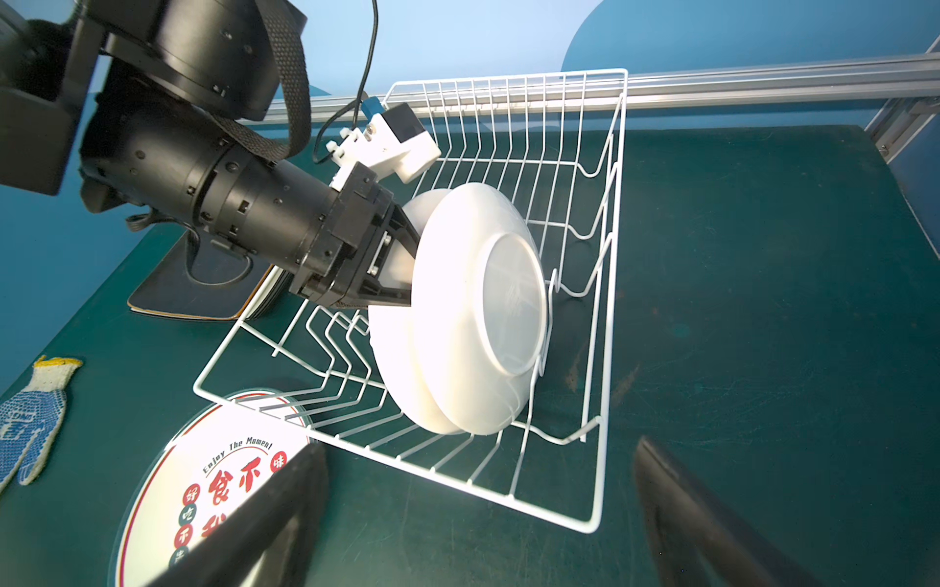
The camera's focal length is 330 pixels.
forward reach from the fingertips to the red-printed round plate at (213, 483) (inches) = 6.0
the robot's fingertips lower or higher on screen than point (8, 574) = higher
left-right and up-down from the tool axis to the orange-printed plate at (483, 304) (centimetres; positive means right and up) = [1.1, -4.0]
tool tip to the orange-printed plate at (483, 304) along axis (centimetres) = 13.9
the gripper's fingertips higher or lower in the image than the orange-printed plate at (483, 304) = lower
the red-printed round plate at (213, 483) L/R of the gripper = left
